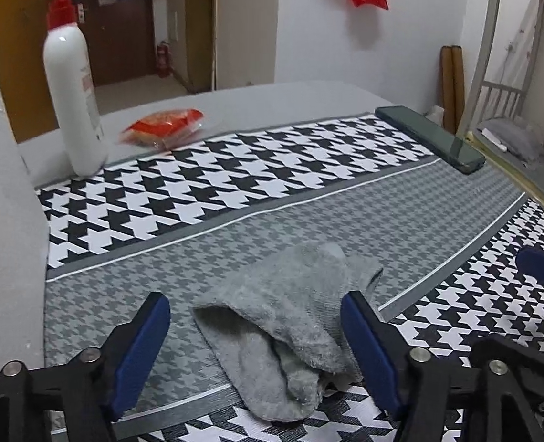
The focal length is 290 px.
Prompt: If you stretched a string from the point at (120,41) straight to the point at (339,274), how long would it be, in cm? Reply in plain English.
Response: Straight-line distance, the point at (120,41) to the point at (339,274): 376.6 cm.

Prompt: Along the viewing direction, how far away is the point at (131,202), in cm? Reply in plain English.
Response: The camera sees the point at (131,202) at a depth of 21.9 cm.

Prompt: I'd like the distance from the camera to the point at (290,132). [cm] Reply in plain English.
Response: The estimated depth of the point at (290,132) from the camera is 32.4 cm.

